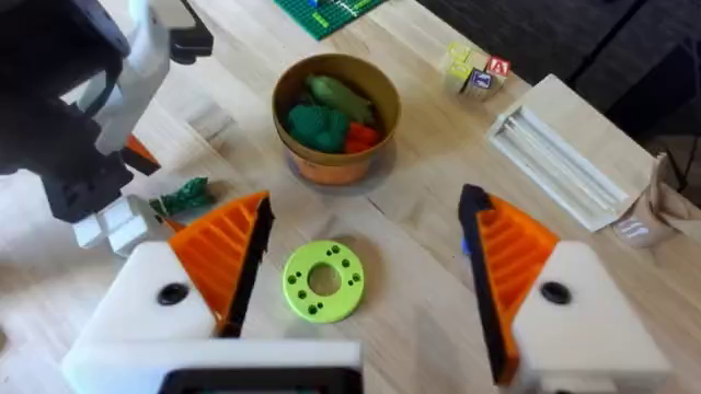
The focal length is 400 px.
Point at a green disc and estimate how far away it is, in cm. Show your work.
Location: (323, 280)
Edges: (283, 281), (364, 281)
Size in the image = 364 - 283 = 81 px
Actual size ≈ 8.9 cm
Depth = focal length · actual size / size in the image = 400 · 8.9 / 81 = 44.0 cm
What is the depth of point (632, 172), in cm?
52.3
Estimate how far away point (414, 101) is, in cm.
60.1
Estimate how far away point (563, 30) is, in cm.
207.9
